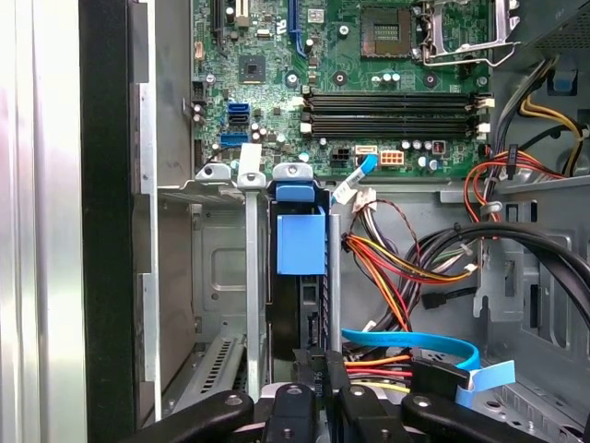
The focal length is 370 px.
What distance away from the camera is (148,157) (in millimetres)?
148

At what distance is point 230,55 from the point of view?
29.7 cm

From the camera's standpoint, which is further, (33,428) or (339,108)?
(33,428)

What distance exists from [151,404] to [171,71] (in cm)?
21.0

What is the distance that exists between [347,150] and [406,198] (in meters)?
0.07

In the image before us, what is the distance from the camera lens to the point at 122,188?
14.2 centimetres

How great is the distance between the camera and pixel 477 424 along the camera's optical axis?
0.302 ft

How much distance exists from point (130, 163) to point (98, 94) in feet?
0.10

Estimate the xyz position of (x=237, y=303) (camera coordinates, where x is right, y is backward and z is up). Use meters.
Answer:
(-0.050, -0.317, -0.067)

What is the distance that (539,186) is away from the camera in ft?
0.79

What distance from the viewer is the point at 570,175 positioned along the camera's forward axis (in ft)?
0.95

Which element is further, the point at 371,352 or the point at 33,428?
the point at 33,428

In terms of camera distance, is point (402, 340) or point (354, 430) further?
point (402, 340)

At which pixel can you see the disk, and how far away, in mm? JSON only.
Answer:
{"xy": [299, 276], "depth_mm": 166}

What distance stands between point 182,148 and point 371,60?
17.0 centimetres

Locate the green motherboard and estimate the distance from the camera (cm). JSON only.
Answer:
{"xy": [369, 83], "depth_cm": 30.2}

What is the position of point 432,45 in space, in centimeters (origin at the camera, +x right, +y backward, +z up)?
(11.4, -29.8, 14.9)

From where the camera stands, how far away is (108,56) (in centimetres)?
14.0

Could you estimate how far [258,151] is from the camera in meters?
0.24
